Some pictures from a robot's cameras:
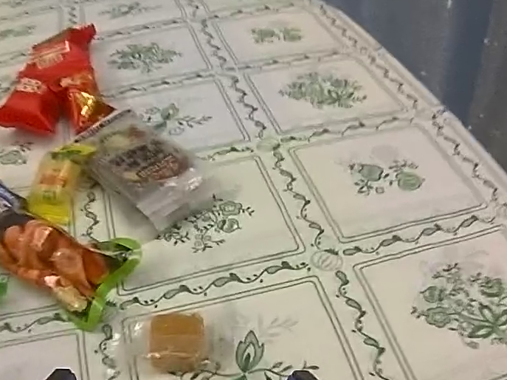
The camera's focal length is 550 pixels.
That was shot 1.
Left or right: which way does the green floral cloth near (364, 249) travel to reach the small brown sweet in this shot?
left
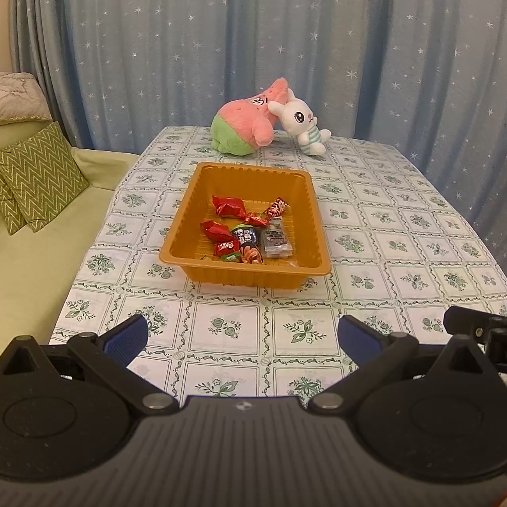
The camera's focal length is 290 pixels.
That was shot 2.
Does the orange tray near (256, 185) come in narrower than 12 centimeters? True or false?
false
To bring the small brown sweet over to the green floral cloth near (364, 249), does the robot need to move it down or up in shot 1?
up
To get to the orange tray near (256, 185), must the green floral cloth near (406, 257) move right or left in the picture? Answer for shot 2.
left
